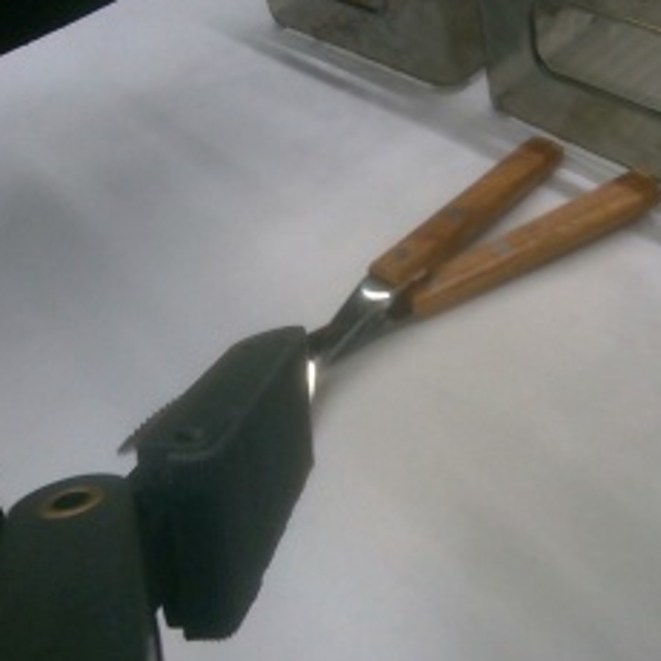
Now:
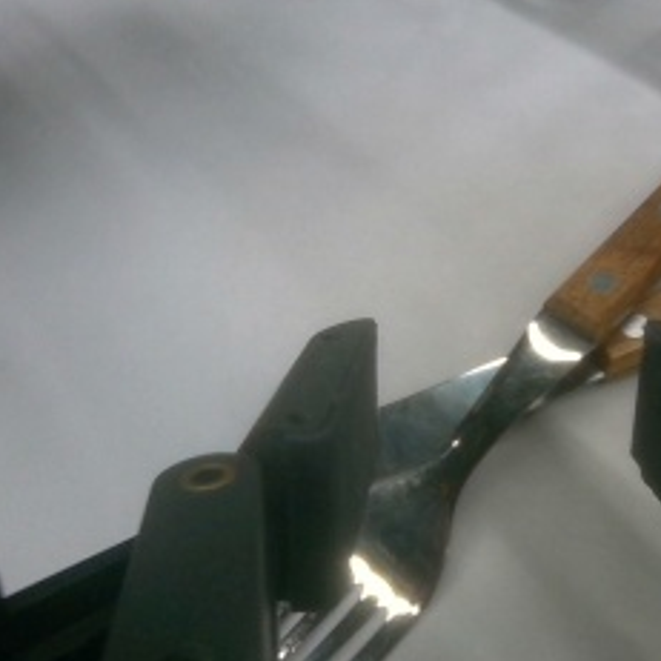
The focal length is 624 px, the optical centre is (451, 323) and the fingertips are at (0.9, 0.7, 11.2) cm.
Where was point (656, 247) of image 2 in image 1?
[439, 234]
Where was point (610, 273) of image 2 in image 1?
[407, 249]
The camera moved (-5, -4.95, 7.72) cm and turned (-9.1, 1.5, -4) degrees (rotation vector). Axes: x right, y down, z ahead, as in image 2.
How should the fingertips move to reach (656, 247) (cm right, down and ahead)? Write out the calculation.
In image 1: (439, 234)
Lens distortion: small
With the camera's turn undone = (439, 234) rotated by (9.1, -1.5, 4) degrees = (432, 128)
Shift in x = 432 - 656 = -224 px
Pixels from centre = 432 - 451 = -19 px
Depth = (focal length × move right - pixels from centre × move ahead) / shift = (624 × (-5) - (-19) × 7.72) / (-224) = (-3120 - (-146.68)) / (-224) = -2973.32 / (-224) = 13.3 cm
Right of the camera = (x - centre x) × depth / focal length = (656 - 451) × 13.3 / 624 = 4.4 cm
Down from the camera = (y - centre y) × depth / focal length = (247 - 323) × 13.3 / 624 = -1.6 cm
From the fingertips = (right, down, depth) - fingertips = (4.4, -1.6, 13.3) - (0.9, 0.7, 11.2) = (3.5, -2.3, 2.1) cm
Is that point where the fingertips would close? no
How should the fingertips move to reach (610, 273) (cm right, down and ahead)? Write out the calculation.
In image 1: (407, 249)
Lens distortion: small
With the camera's turn undone = (407, 249) rotated by (9.1, -1.5, 4) degrees = (398, 142)
Shift in x = 398 - 610 = -212 px
Pixels from centre = 398 - 451 = -53 px
Depth = (focal length × move right - pixels from centre × move ahead) / shift = (624 × (-5) - (-53) × 7.72) / (-212) = (-3120 - (-409.16)) / (-212) = -2710.84 / (-212) = 12.8 cm
Right of the camera = (x - centre x) × depth / focal length = (610 - 451) × 12.8 / 624 = 3.3 cm
Down from the camera = (y - centre y) × depth / focal length = (273 - 323) × 12.8 / 624 = -1.0 cm
From the fingertips = (right, down, depth) - fingertips = (3.3, -1.0, 12.8) - (0.9, 0.7, 11.2) = (2.4, -1.7, 1.6) cm
Is that point where the fingertips would close? no
